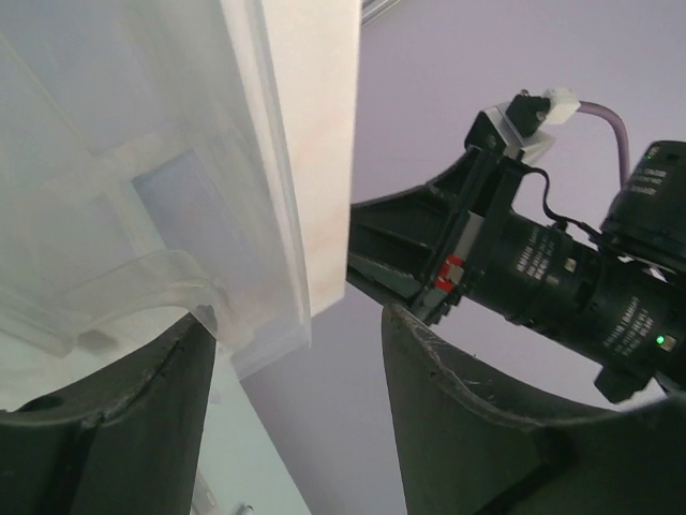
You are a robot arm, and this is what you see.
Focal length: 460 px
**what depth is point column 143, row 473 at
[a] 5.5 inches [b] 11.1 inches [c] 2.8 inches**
c

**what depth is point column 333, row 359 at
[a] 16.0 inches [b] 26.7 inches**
b

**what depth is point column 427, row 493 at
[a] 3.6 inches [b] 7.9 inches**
a

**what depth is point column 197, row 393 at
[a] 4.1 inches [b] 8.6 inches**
a

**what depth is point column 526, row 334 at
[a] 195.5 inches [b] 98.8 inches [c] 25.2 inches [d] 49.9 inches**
c

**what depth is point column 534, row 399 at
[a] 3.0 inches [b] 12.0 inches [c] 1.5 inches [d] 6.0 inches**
a

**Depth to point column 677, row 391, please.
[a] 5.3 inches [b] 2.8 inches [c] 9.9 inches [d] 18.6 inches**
c

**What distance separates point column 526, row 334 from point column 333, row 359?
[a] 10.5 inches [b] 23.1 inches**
a

